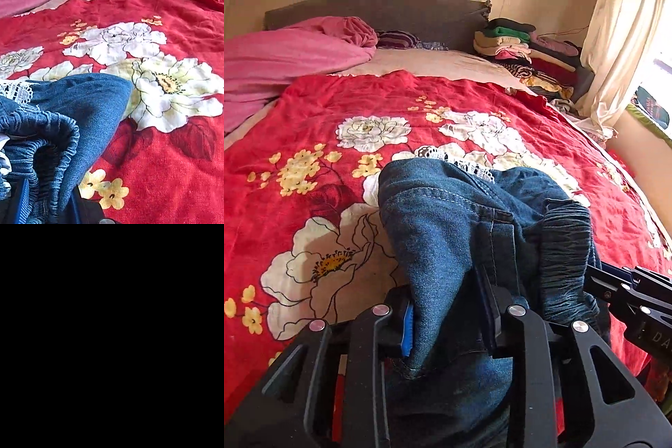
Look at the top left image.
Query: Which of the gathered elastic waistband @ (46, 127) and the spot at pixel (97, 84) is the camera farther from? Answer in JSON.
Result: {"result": "spot at pixel (97, 84)"}
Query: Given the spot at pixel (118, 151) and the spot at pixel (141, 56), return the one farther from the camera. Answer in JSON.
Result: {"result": "spot at pixel (141, 56)"}
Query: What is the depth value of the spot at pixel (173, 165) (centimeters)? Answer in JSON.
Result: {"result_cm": 15.5}
